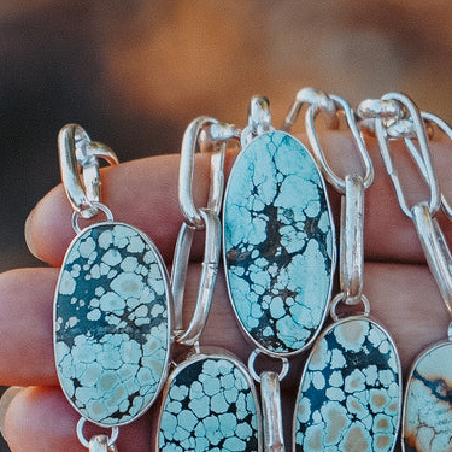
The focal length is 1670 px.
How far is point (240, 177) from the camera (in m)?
0.23
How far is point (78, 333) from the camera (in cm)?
21.7
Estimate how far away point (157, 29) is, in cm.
29.1
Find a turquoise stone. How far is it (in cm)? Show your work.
Pixel: (277, 242)
Opposite edges: (271, 131), (285, 353)
Apparent size = sqrt((285 - 271)**2 + (353 - 131)**2) = 222 px
True size ~ 3.0 cm
Distance from the camera = focal length * true size / apparent size = 1670 * 3.0 / 222 = 22.6 cm
